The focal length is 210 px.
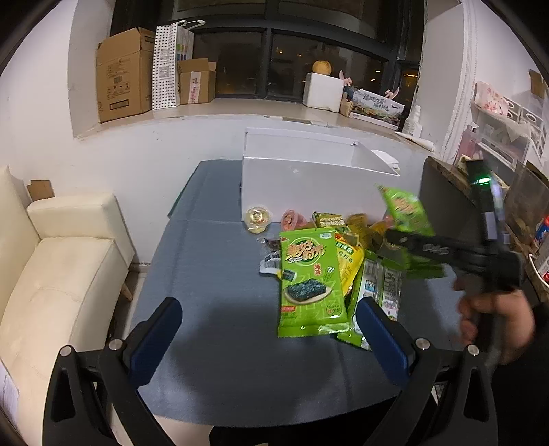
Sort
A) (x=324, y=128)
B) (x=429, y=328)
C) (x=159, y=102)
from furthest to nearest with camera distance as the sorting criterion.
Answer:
(x=159, y=102)
(x=324, y=128)
(x=429, y=328)

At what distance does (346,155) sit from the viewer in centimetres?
50.1

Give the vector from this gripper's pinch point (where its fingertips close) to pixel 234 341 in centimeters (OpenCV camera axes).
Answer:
(-4.0, 8.2, 8.4)

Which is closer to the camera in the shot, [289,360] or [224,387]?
[224,387]

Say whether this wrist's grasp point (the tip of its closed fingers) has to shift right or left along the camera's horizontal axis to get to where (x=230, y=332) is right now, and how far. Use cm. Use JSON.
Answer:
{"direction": "left", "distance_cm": 4.6}

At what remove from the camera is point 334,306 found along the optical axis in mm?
218

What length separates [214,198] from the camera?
0.418 m

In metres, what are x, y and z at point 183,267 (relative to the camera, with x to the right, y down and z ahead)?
(-0.124, 0.042, 0.282)

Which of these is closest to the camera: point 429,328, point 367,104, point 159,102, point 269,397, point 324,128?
point 269,397

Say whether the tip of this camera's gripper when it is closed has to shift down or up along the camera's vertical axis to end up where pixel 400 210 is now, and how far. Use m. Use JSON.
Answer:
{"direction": "up", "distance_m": 0.070}

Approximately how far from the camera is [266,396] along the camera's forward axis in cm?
17.0

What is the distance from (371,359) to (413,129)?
0.983 meters

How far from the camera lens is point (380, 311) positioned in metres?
0.091

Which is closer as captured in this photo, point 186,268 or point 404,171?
point 186,268

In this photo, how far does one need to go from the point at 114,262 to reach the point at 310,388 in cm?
80.8

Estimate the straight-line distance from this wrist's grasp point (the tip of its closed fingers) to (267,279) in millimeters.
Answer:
155

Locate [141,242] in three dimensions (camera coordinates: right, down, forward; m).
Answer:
(-0.578, 0.021, 0.819)

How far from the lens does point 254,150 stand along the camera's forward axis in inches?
18.93

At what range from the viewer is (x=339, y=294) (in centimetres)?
22.5

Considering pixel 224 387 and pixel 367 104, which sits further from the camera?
pixel 367 104

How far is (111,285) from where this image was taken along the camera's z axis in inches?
24.27

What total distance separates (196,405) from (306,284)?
7.30 inches

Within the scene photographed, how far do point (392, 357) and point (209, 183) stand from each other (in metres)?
0.478

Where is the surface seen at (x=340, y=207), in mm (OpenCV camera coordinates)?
(127, -55, 366)

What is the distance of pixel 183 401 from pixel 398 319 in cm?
29.3

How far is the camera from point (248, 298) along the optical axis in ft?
0.848

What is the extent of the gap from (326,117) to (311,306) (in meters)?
0.708
